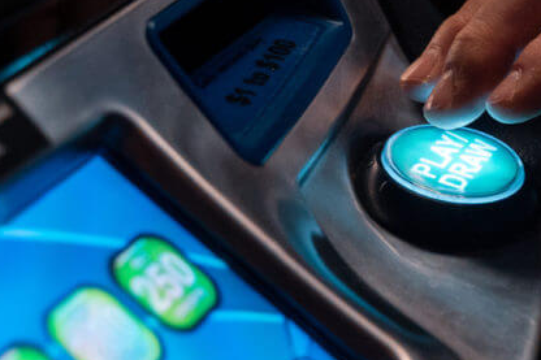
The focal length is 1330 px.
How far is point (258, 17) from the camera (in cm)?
44.7
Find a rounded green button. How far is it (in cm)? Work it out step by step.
Location: (453, 165)
Edge pixels: (382, 152), (523, 177)
Span in pixels = √((523 - 382)² + (177 - 152)²) = 143 px
True span ≈ 4.3 cm
Depth = focal length × true span / span in pixels = 1330 × 4.3 / 143 = 40.0 cm
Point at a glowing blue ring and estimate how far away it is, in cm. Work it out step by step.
Location: (446, 195)
Edge pixels: (381, 160), (523, 180)
Span in pixels = √((523 - 381)² + (180 - 160)²) = 143 px
True span ≈ 4.2 cm
Depth = focal length × true span / span in pixels = 1330 × 4.2 / 143 = 39.1 cm
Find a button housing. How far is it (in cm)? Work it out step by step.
Location: (446, 187)
Edge pixels: (358, 173), (536, 202)
Span in pixels = √((536 - 358)² + (202 - 173)²) = 180 px
True span ≈ 5.3 cm
Depth = focal length × true span / span in pixels = 1330 × 5.3 / 180 = 39.2 cm
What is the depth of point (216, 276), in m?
0.355
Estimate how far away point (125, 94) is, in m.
0.360
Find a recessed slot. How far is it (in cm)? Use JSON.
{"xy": [255, 42], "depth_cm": 43.3}
